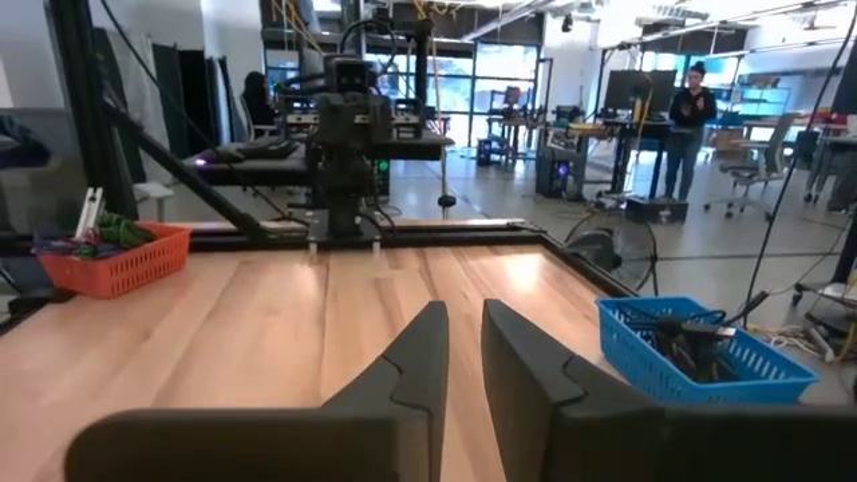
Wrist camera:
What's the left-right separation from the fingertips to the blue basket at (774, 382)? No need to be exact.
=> right 25 centimetres
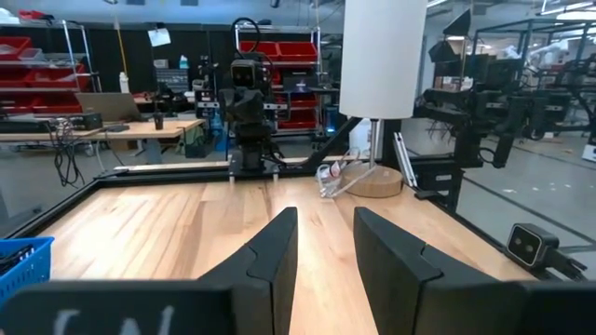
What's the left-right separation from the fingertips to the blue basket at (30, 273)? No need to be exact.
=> left 32 centimetres
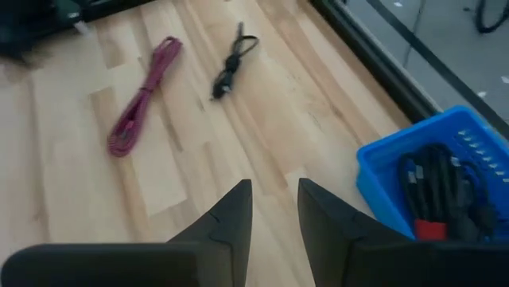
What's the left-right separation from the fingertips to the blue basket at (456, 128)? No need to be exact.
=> right 17 centimetres
